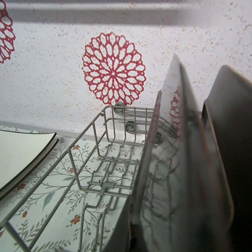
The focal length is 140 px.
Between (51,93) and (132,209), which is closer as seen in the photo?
(132,209)

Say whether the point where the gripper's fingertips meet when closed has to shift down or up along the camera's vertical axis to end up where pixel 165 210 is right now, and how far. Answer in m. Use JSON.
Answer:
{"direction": "down", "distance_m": 0.043}

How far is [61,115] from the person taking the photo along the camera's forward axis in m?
0.48

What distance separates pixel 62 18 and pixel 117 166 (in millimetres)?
342

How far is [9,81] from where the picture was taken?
1.587 feet

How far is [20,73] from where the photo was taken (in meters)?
0.46

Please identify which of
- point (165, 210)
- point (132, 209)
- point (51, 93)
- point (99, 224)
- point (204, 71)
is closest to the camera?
point (132, 209)

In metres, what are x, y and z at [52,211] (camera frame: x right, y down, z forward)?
(-0.117, 0.131, 0.254)

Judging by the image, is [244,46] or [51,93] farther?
[51,93]

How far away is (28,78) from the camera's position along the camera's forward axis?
1.497 ft

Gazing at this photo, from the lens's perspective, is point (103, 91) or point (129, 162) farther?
point (103, 91)

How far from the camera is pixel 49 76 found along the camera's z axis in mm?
431

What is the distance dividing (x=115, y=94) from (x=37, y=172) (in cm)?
24.1

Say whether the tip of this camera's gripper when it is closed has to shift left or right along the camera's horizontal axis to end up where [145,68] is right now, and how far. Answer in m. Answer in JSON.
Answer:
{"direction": "right", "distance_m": 0.034}

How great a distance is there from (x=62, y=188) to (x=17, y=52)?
37.1 cm

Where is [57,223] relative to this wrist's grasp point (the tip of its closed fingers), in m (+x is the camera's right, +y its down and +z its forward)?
(-0.116, 0.093, 0.144)

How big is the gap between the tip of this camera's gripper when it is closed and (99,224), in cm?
17.2

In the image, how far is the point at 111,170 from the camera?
1.021ft

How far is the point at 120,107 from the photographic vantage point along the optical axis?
0.38 meters

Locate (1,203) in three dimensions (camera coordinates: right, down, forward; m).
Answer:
(-0.209, 0.123, 0.278)

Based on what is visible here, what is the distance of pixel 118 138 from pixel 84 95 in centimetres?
15.0

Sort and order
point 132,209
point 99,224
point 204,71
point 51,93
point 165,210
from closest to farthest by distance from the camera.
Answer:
point 132,209
point 165,210
point 99,224
point 204,71
point 51,93

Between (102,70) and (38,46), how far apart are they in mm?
178

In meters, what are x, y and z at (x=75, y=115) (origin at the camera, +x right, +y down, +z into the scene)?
(-0.154, -0.033, 0.467)

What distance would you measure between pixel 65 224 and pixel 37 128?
0.36 meters

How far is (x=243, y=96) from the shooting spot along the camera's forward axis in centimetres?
8.2

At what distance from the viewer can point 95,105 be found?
429 mm
